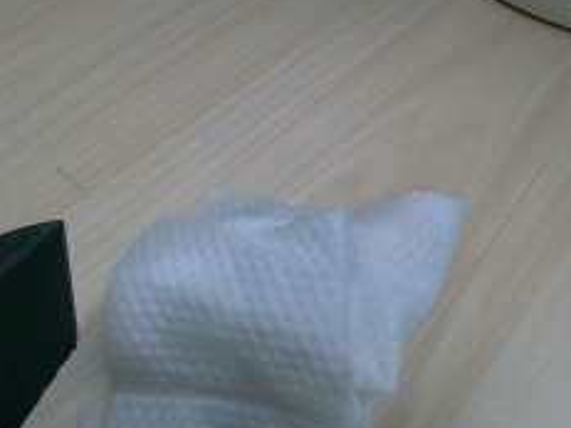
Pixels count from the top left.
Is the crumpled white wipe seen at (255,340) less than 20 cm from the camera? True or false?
true
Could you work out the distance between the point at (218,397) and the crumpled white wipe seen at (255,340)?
roughly 2.1 cm
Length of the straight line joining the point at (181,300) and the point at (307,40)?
roughly 14.1 cm
